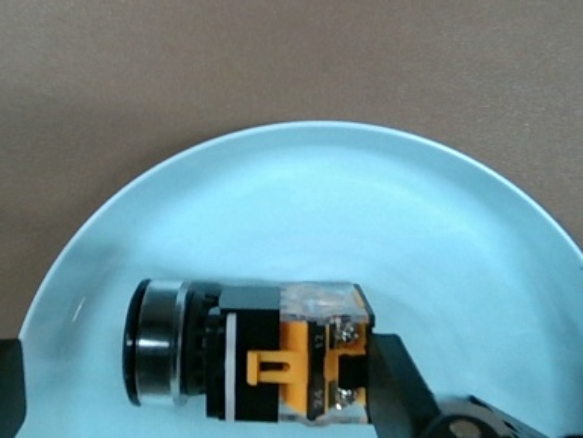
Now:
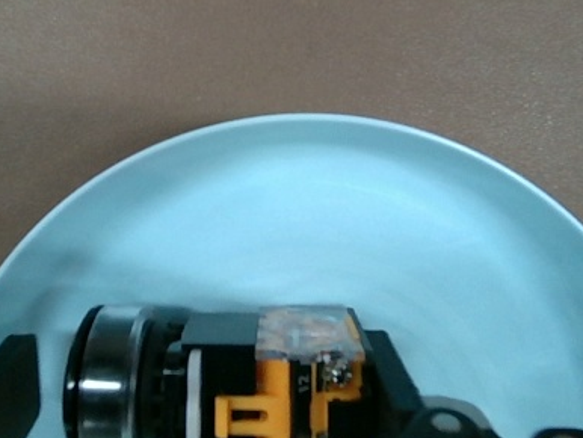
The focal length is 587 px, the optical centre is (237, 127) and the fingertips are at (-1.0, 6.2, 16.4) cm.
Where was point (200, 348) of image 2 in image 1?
[235, 311]
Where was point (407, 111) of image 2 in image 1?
[406, 118]
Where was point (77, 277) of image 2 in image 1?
[128, 256]
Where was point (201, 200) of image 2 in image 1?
[231, 192]
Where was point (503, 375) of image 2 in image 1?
[484, 341]
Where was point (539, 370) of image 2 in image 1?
[514, 337]
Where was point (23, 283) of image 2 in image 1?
[85, 259]
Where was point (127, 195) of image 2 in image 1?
[169, 188]
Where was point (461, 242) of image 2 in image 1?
[451, 230]
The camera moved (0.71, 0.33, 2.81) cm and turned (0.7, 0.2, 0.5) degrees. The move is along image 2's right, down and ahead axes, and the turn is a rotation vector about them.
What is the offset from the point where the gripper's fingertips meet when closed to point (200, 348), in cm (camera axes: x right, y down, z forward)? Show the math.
Same point in image 1: (235, 311)
Lens distortion: small
With the camera's turn undone = (235, 311) rotated by (-0.7, -0.2, -0.5) degrees = (235, 319)
Parallax in x = 235 - 200 = 35 px
Pixels from centre = 235 - 237 = -2 px
Depth = (focal length * move right - pixels from centre * move ahead) / parallax = (587 * 0.71 - (-2) * 2.81) / 35 = (416.77 - (-5.62)) / 35 = 422.39 / 35 = 12.1 cm
Right of the camera = (x - centre x) * depth / focal length = (200 - 237) * 12.1 / 587 = -0.8 cm
Down from the camera = (y - centre y) * depth / focal length = (348 - 127) * 12.1 / 587 = 4.6 cm
Offset = (right, down, depth) - fingertips = (-0.8, 4.6, 12.1) - (-1.0, 6.2, 16.4) = (0.2, -1.6, -4.3) cm
Between the fingers? no
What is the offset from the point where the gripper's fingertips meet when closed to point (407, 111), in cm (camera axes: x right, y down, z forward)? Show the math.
Same point in image 1: (406, 118)
Lens distortion: small
With the camera's turn undone = (406, 118) rotated by (-0.7, -0.2, -0.5) degrees = (404, 124)
Parallax in y = 124 - 111 = 13 px
Pixels from centre = 124 - 127 = -3 px
Depth = (focal length * move down - pixels from centre * move ahead) / parallax = (587 * 0.33 - (-3) * 2.81) / 13 = (193.71 - (-8.43)) / 13 = 202.14 / 13 = 15.5 cm
Right of the camera = (x - centre x) * depth / focal length = (407 - 237) * 15.5 / 587 = 4.5 cm
Down from the camera = (y - centre y) * depth / focal length = (111 - 127) * 15.5 / 587 = -0.4 cm
Offset = (right, down, depth) - fingertips = (4.5, -0.4, 15.5) - (-1.0, 6.2, 16.4) = (5.5, -6.6, -0.9) cm
Between the fingers? no
